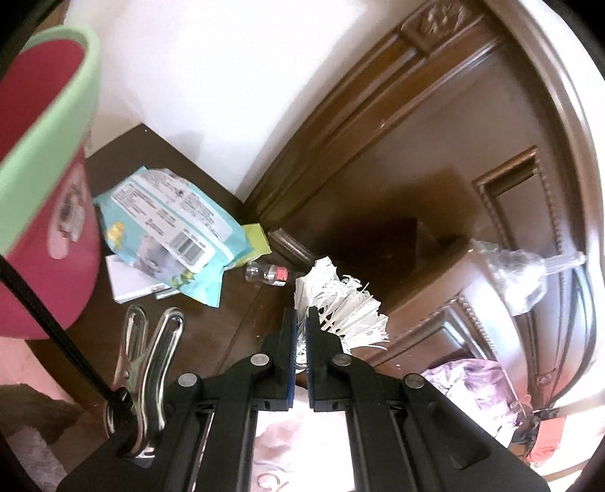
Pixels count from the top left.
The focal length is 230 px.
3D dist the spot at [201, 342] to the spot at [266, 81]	32 cm.
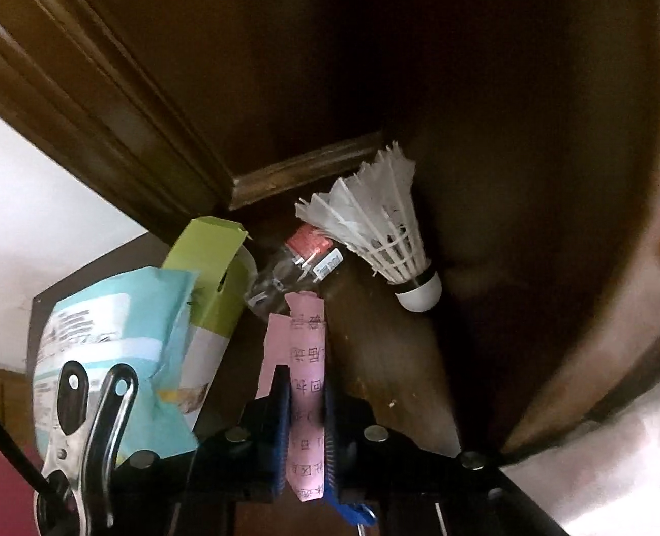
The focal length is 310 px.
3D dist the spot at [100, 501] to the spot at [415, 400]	19 cm.
